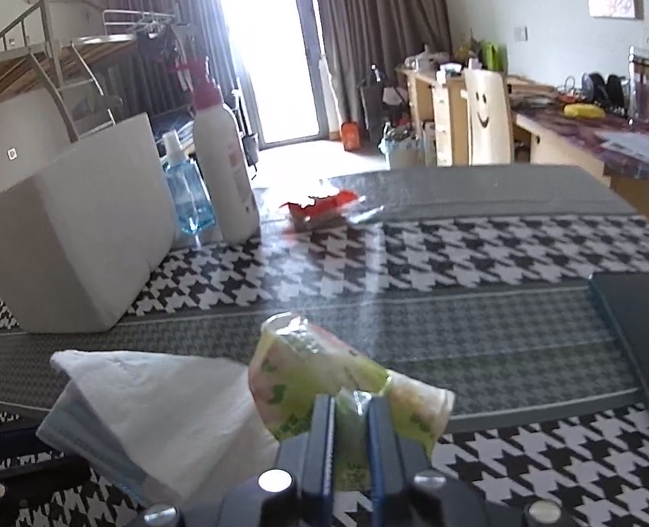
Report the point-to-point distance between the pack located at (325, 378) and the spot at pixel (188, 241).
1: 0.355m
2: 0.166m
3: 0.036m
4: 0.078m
1: 0.355m
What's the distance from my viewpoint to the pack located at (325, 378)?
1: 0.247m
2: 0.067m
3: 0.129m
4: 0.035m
3: 0.129m
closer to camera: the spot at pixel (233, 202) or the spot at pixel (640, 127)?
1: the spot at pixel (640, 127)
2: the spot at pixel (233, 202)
2: the spot at pixel (233, 202)
